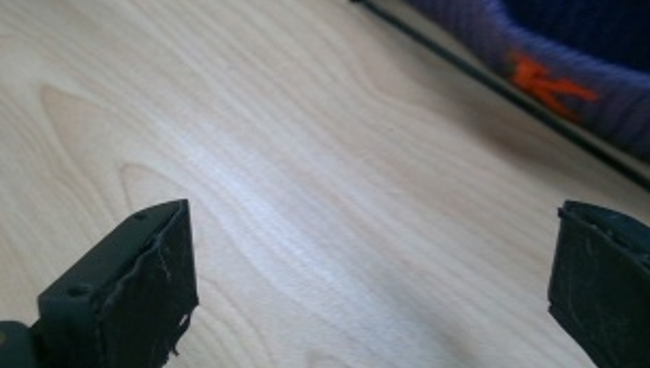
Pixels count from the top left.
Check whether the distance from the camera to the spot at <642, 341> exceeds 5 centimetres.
Yep
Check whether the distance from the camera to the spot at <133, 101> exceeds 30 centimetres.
Nope
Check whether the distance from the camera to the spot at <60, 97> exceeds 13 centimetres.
Yep
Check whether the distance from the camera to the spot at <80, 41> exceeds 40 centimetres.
Nope
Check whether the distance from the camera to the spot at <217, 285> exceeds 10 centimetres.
Yep
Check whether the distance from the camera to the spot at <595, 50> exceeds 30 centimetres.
Nope
